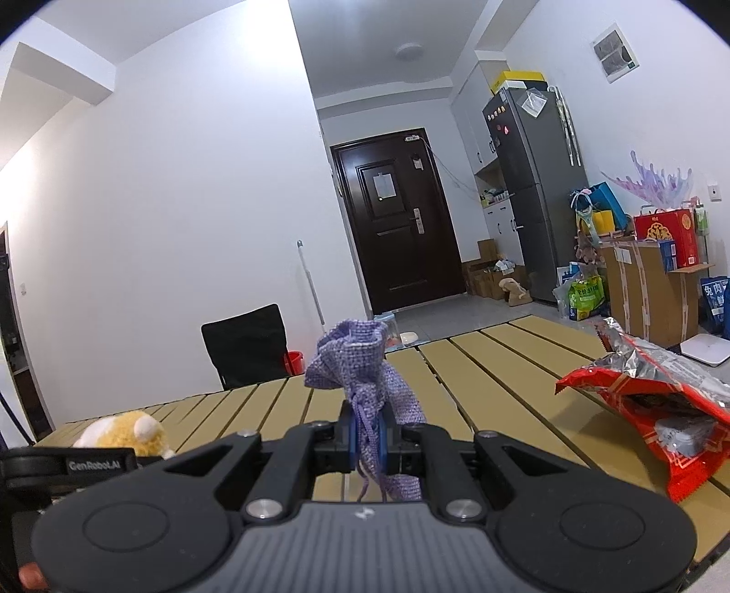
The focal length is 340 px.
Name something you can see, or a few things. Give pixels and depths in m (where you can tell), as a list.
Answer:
- open red foil snack bag (657, 402)
- dark door (395, 228): 3.889 m
- purple drawstring pouch (361, 365): 0.129 m
- grey fridge (539, 191): 2.113 m
- plush toy (126, 431): 0.192 m

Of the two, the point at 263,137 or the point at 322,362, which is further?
the point at 263,137

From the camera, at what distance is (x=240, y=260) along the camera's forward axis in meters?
1.70

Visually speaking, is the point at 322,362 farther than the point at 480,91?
No

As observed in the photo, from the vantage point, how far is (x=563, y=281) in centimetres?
208.9

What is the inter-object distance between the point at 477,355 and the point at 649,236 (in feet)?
5.25

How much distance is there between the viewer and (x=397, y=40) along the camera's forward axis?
2433 millimetres

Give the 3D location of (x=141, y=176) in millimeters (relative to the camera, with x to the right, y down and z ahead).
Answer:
(-1368, -937, 1572)

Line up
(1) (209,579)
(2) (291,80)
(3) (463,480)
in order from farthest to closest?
(2) (291,80)
(3) (463,480)
(1) (209,579)

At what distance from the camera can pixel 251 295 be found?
1.73 m

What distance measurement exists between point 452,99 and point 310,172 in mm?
3015

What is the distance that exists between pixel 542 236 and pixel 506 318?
0.71 meters

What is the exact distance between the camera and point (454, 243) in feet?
12.86

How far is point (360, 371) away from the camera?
0.13 meters

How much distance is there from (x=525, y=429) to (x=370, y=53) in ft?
12.33

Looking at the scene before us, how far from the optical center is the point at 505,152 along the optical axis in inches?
92.79

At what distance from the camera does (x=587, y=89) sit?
1.60 m

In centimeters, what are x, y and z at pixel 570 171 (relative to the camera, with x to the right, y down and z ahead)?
(157.6, -122.8, 206.8)
